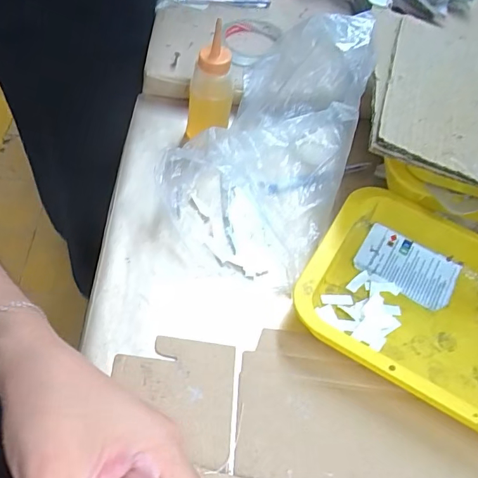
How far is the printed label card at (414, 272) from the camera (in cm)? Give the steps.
Opposite edges: (361, 244), (453, 291)
Actual size ≈ 11.0 cm
Size in the image = √((453 - 361)² + (291 - 244)²) = 103 px
Focal length ≈ 450 px
Depth = focal length × actual size / size in the image = 450 × 11.0 / 103 = 48.1 cm
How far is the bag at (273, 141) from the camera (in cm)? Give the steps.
Opposite edges: (322, 14), (247, 280)
Actual size ≈ 29.3 cm
Size in the image = √((322 - 247)² + (280 - 14)²) = 276 px
Depth = focal length × actual size / size in the image = 450 × 29.3 / 276 = 47.8 cm
